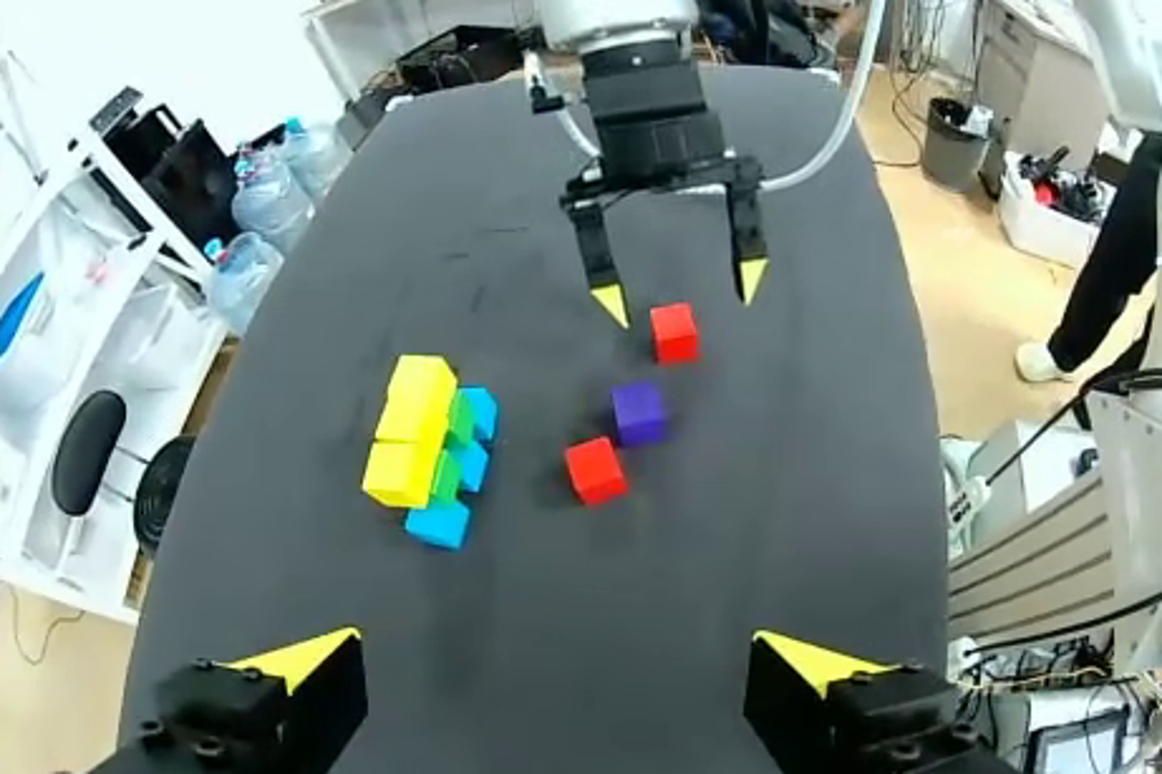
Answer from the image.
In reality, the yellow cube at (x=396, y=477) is 3.8 cm wide.
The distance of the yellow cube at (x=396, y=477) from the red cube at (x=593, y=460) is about 12.3 cm.
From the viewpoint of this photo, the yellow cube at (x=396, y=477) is 29.6 cm away.
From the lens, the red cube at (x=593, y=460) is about 33.8 cm away.
